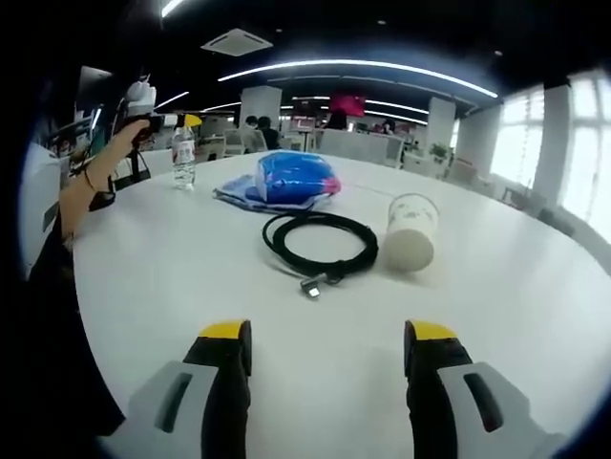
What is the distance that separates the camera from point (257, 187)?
0.362 meters

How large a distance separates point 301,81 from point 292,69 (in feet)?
1.727

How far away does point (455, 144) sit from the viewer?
3.735m

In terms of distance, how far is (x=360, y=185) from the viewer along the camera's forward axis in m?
0.579

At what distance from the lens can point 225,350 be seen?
0.229 feet

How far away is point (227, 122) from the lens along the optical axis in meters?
4.029

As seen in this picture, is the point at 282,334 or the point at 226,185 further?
the point at 226,185

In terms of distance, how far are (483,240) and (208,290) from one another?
19.63 inches

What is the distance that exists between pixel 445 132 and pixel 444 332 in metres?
5.209

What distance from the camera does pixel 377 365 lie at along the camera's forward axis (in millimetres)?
118

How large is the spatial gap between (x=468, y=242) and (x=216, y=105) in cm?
548.6

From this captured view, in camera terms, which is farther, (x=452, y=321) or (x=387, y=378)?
(x=452, y=321)

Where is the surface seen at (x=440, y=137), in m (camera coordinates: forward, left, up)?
(3.778, -2.789, 2.252)

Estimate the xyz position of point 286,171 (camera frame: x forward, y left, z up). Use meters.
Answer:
(0.327, 0.060, 0.103)

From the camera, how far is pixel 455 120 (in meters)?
3.490

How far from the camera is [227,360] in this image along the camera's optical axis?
0.209 ft

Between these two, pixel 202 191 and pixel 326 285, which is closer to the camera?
pixel 326 285
